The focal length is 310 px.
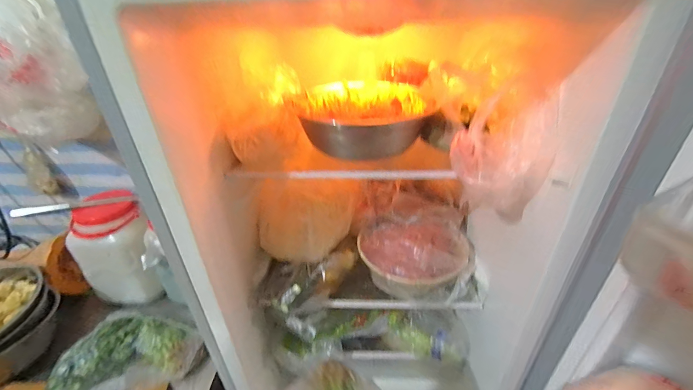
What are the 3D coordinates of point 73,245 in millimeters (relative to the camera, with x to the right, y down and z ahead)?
(-723, 133, 818)

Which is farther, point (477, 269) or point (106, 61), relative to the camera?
point (477, 269)

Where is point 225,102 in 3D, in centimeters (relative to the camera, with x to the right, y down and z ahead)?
(-16.4, -12.6, 41.9)

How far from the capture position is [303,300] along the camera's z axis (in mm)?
505

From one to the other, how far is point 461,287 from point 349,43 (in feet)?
1.683

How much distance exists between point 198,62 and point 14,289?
91.2cm

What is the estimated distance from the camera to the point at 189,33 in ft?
1.080

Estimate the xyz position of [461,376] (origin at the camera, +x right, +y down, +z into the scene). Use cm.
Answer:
(24.1, 38.3, 65.0)

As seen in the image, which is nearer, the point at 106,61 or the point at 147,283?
the point at 106,61

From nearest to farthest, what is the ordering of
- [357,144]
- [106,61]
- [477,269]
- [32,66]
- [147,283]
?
[106,61], [357,144], [477,269], [32,66], [147,283]

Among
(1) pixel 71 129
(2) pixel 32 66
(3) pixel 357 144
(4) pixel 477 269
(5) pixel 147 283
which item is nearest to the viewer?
(3) pixel 357 144

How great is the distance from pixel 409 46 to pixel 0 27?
0.773 m

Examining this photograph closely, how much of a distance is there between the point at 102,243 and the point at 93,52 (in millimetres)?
730

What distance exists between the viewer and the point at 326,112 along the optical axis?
43.2 cm

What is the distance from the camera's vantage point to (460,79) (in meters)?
0.423

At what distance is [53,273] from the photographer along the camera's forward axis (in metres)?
0.890

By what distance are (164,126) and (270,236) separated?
270 millimetres

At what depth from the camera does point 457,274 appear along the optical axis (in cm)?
50.5

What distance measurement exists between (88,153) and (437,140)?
3.308 ft

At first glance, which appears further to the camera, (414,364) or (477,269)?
(414,364)

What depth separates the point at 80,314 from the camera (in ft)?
3.147

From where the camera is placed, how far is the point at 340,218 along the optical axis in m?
0.554

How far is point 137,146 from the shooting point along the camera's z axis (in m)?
0.300
